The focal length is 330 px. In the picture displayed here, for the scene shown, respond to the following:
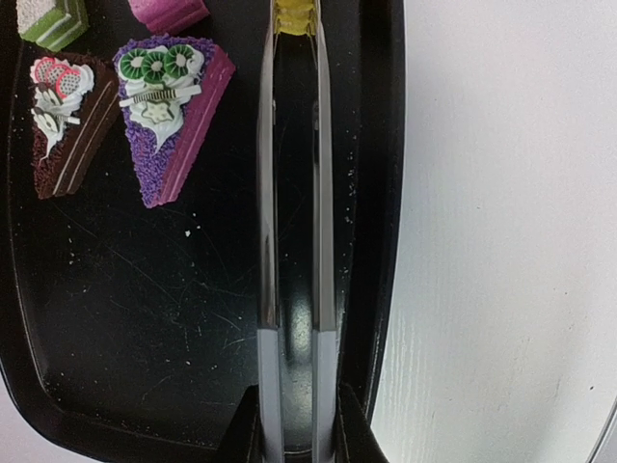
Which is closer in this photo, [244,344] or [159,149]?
[159,149]

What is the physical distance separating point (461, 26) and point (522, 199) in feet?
0.322

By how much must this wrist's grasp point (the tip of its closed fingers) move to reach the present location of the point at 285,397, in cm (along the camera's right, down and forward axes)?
(-0.8, 3.9, 7.4)

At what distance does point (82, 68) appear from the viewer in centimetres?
10.9

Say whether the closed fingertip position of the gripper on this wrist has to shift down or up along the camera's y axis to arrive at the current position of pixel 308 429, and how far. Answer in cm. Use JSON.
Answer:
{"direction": "down", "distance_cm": 6.4}

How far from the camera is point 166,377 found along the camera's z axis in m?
0.169

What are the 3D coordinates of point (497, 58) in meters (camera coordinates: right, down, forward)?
(0.106, -0.094, 0.140)

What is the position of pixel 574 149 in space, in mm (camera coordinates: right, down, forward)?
(162, -49, 147)

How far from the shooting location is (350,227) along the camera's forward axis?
15.5 cm

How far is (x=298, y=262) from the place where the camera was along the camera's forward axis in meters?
0.157

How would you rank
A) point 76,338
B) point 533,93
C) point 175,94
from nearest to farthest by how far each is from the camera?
point 175,94 < point 533,93 < point 76,338

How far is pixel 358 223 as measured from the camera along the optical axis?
15.3 cm

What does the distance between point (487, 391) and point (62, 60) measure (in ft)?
0.967

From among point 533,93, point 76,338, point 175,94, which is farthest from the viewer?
point 76,338

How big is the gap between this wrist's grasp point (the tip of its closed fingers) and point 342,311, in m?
0.071

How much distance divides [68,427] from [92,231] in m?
0.150

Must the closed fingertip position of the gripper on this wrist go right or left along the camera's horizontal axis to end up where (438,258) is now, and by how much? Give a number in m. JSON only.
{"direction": "right", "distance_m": 0.069}

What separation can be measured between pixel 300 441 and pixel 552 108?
24.7 cm

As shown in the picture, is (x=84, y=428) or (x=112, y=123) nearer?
(x=112, y=123)

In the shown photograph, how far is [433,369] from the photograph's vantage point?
0.167 metres

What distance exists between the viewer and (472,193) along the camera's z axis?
0.498ft

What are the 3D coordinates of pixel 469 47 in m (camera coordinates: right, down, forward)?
(0.088, -0.097, 0.140)

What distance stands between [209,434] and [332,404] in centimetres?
14.5

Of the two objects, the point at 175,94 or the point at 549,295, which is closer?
the point at 175,94

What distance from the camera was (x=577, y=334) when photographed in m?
0.164

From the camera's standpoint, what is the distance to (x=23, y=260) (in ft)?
0.525

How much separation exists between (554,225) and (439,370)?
0.108 m
